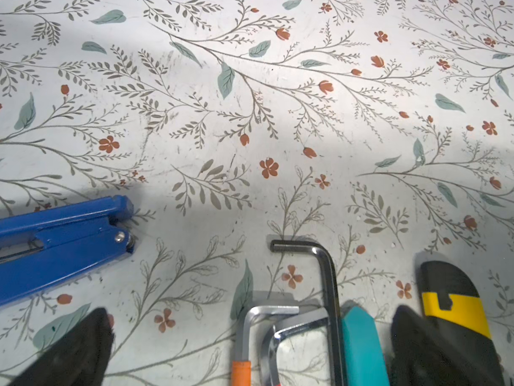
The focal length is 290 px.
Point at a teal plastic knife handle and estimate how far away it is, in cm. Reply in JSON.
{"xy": [369, 384], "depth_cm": 16.9}
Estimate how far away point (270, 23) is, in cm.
31.1
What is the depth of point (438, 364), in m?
0.071
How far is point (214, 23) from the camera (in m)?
0.299
